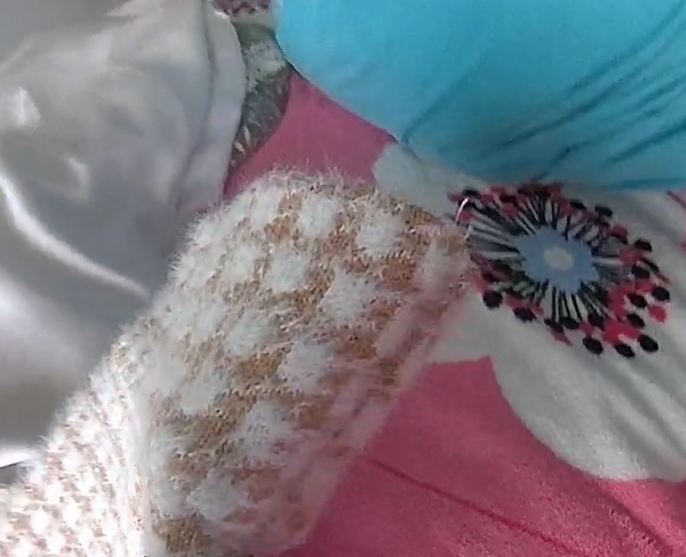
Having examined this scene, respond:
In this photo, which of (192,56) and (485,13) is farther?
(192,56)

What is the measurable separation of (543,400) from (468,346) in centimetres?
4.5

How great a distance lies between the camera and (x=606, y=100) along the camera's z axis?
0.30 m

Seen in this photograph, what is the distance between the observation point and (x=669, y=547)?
0.20 m

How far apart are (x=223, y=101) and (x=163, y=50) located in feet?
0.20

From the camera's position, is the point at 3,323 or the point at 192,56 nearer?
the point at 3,323

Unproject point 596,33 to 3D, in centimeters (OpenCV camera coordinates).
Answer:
(13.2, -12.7, 27.6)

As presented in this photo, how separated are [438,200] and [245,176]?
5.18 inches

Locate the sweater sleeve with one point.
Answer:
(279, 362)

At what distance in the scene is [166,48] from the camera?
1.376 ft

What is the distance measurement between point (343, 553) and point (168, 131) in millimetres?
275

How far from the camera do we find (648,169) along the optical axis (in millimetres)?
325

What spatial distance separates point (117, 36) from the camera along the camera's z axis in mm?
454

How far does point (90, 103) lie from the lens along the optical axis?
376 mm

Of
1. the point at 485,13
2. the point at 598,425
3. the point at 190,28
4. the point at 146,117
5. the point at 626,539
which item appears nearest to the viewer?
the point at 626,539

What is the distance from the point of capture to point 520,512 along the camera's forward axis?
0.717ft

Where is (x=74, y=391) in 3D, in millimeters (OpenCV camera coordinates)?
(-98, 40, 207)

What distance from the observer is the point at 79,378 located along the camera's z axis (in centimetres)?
21.2
